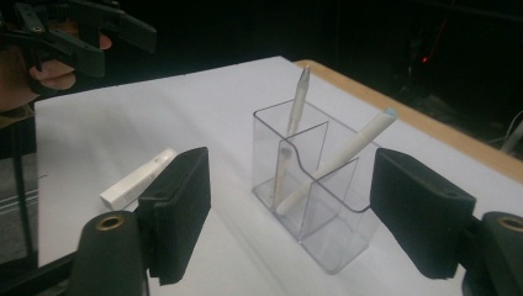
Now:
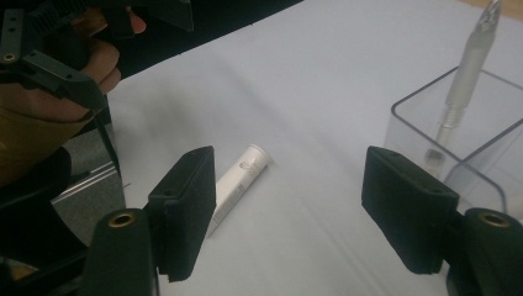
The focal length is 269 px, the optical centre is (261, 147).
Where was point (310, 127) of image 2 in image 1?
[216, 146]
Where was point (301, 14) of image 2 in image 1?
[225, 75]
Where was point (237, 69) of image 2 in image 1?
[166, 103]
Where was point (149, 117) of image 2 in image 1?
[79, 128]
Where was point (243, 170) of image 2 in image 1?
[157, 164]
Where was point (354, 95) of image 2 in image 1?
[252, 129]
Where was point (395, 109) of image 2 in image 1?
[256, 113]
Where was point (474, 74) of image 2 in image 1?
[301, 102]
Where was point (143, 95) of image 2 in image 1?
[76, 111]
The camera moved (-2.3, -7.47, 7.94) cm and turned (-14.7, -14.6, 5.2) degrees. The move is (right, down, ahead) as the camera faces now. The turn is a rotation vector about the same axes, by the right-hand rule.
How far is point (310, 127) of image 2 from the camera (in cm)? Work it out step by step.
In image 1: (216, 146)
Lens distortion: small
With the camera's turn undone = (216, 146) rotated by (14.7, 14.6, -5.2) degrees = (282, 77)
Parallax in y = 77 - 127 = -50 px
Pixels from centre = 77 - 147 = -70 px
Depth = (focal length × move down - pixels from centre × move ahead) / parallax = (269 × (-7.47) - (-70) × 7.94) / (-50) = (-2009.43 - (-555.8)) / (-50) = -1453.63 / (-50) = 29.1 cm
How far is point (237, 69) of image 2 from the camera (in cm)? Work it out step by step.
In image 1: (166, 103)
Lens distortion: small
With the camera's turn undone = (166, 103) rotated by (14.7, 14.6, -5.2) degrees = (228, 38)
Parallax in y = 38 - 69 = -31 px
Pixels from centre = 38 - 147 = -109 px
Depth = (focal length × move down - pixels from centre × move ahead) / parallax = (269 × (-7.47) - (-109) × 7.94) / (-31) = (-2009.43 - (-865.46)) / (-31) = -1143.97 / (-31) = 36.9 cm
